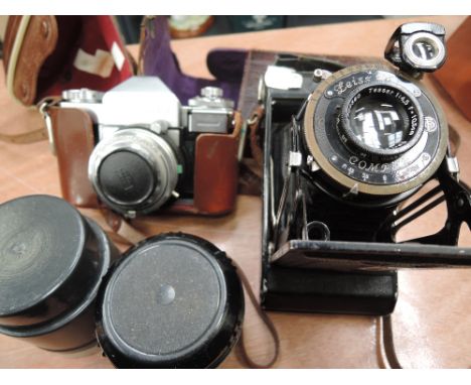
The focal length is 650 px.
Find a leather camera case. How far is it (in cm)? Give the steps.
Location: (203, 179)
Endpoints: (56, 149), (236, 181)
Apparent size = sqrt((236 - 56)^2 + (181 - 149)^2) = 183 px
Physical size: about 12.2 cm
Depth = focal length * physical size / apparent size = 650 * 12.2 / 183 = 43.3 cm
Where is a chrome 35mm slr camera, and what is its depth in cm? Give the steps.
Location: (146, 149)
Endpoints: (53, 137), (237, 161)
Apparent size = sqrt((237 - 53)^2 + (161 - 137)^2) = 186 px
Physical size: about 12.0 cm
Depth = focal length * physical size / apparent size = 650 * 12.0 / 186 = 41.9 cm
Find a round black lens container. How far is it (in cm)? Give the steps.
Location: (170, 305)
Endpoints: (97, 333), (239, 279)
Apparent size = sqrt((239 - 97)^2 + (333 - 279)^2) = 152 px
Physical size: about 8.4 cm
Depth = focal length * physical size / apparent size = 650 * 8.4 / 152 = 35.9 cm
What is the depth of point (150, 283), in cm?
36.6
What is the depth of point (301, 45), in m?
0.549
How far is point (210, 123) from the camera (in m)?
0.420
